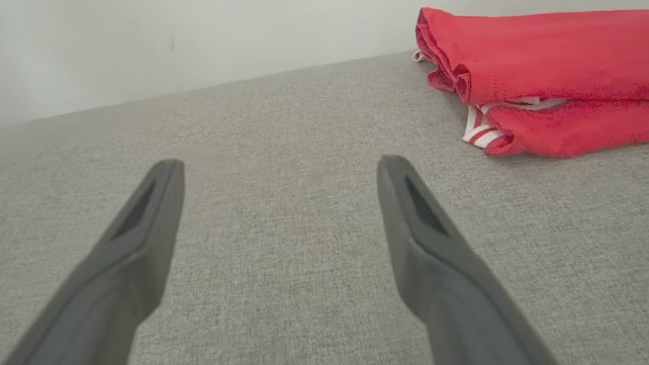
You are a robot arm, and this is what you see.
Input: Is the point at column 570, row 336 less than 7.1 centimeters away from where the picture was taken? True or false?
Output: False.
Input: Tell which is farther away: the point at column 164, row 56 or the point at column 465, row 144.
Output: point at column 164, row 56
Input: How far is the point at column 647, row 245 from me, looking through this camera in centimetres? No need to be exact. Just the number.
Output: 20
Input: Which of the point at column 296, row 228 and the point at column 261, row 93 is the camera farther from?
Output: point at column 261, row 93
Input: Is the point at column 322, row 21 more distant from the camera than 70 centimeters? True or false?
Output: False.
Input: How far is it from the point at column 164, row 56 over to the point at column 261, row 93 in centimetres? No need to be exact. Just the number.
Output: 24
